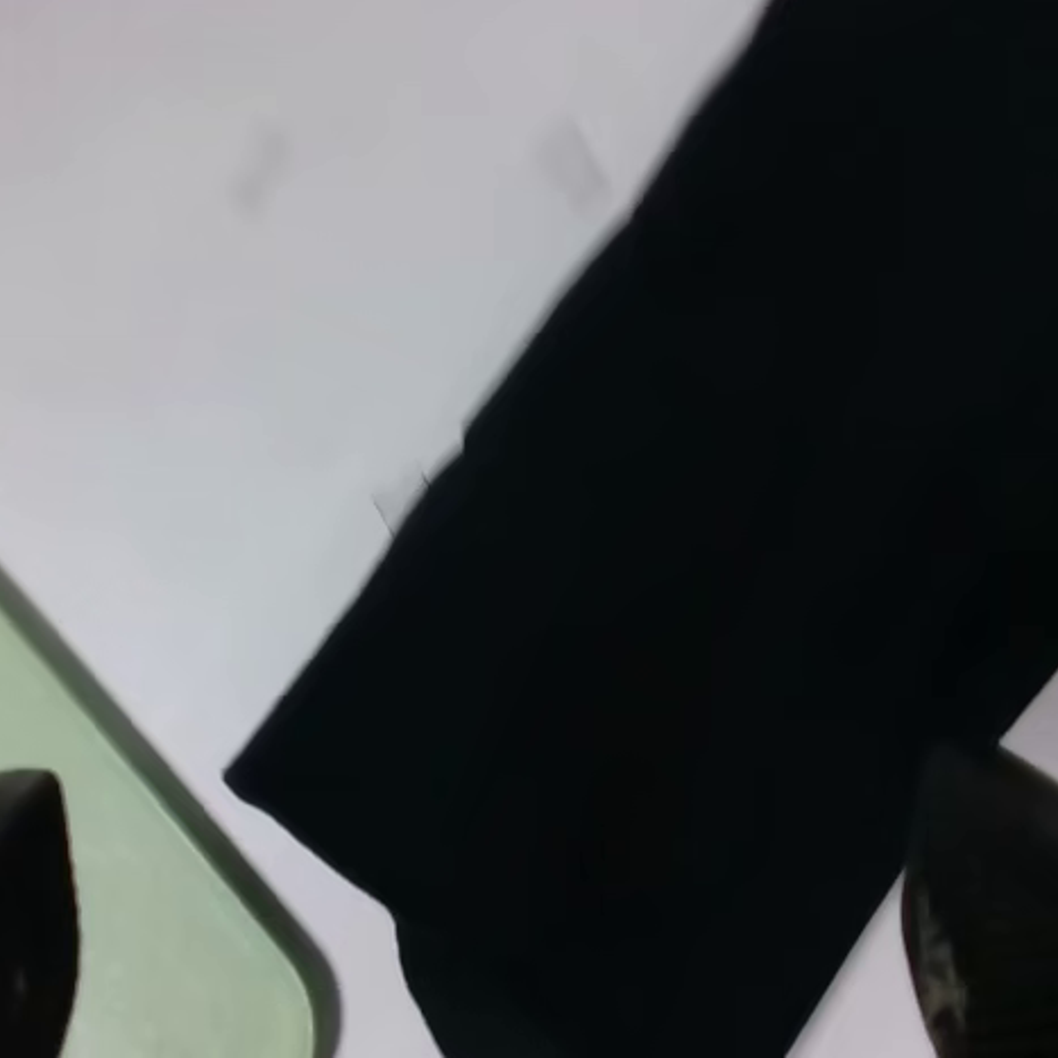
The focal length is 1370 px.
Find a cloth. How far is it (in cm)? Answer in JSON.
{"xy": [791, 508], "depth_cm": 43.9}
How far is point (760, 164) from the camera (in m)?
0.45
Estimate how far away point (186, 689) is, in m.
0.47
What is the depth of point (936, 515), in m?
0.44
